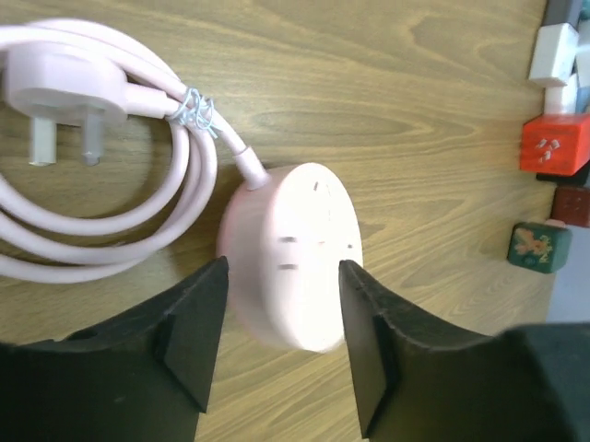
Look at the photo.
what is distance of the pink three-pin plug to the camera

12 cm.

